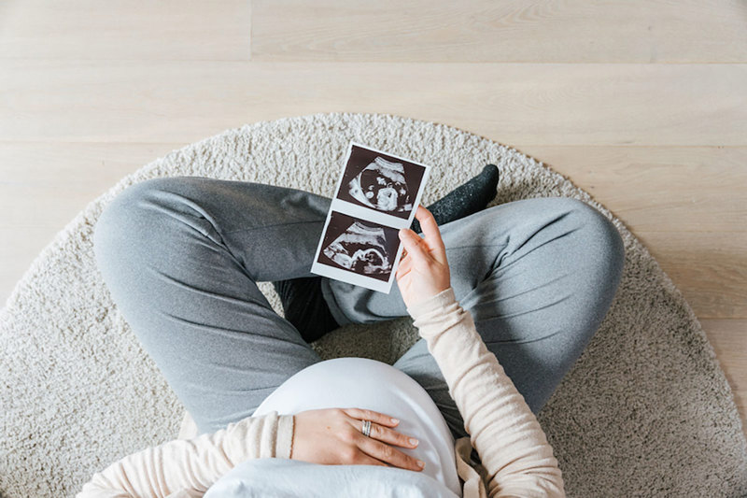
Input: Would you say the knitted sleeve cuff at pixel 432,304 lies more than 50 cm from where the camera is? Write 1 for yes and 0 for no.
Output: 1
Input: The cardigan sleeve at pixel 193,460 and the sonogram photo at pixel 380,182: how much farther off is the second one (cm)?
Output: 24.7 cm
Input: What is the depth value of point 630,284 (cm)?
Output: 133.6 cm
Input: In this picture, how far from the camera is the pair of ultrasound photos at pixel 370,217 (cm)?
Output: 112.2 cm
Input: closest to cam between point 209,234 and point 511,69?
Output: point 209,234
